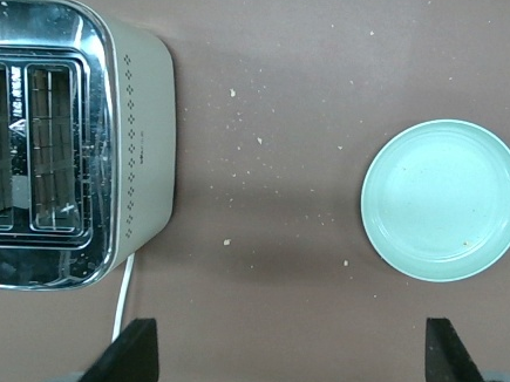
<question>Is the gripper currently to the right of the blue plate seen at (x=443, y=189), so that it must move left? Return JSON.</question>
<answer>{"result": false}</answer>
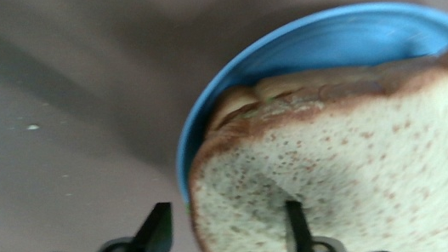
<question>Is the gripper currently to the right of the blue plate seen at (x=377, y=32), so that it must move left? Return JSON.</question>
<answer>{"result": false}</answer>
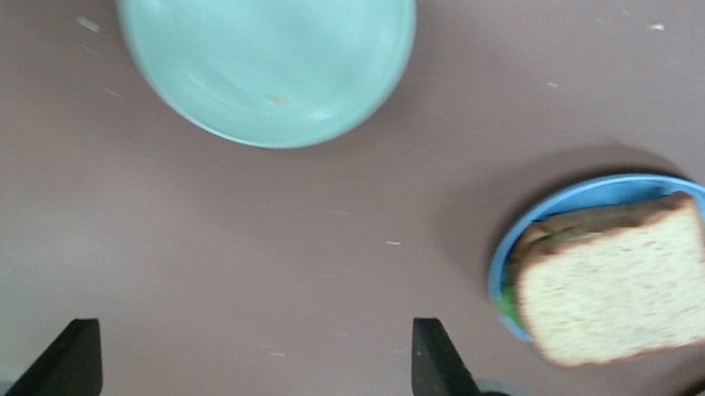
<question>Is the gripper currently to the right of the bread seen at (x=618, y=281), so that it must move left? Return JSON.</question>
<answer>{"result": false}</answer>
